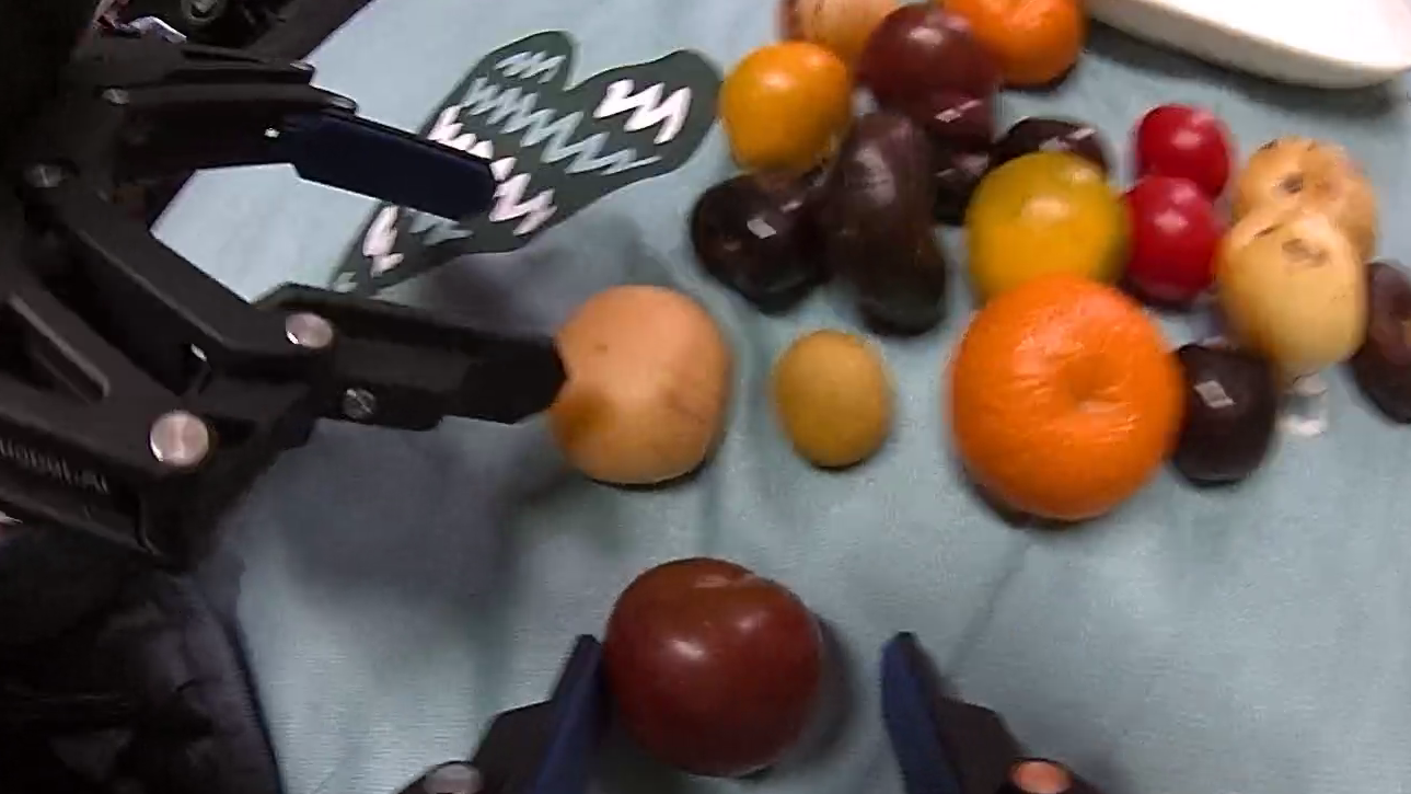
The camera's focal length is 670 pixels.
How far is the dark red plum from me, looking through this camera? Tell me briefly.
0.10 m from the camera.
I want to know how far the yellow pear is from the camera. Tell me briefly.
Approximately 0.11 m.
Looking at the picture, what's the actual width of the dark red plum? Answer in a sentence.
It measures about 0.04 m.
